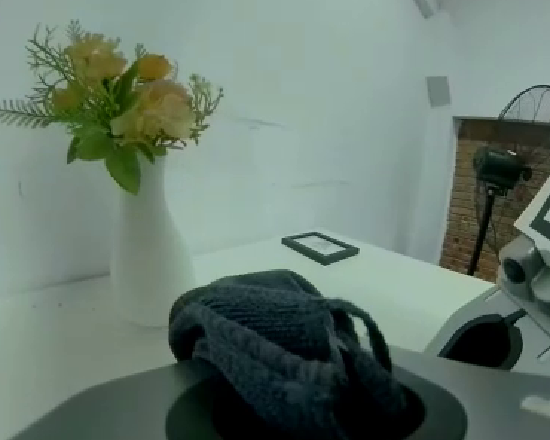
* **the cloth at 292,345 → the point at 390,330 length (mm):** 236
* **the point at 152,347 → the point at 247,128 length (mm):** 449
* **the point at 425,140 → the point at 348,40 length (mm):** 939
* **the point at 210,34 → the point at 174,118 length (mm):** 345
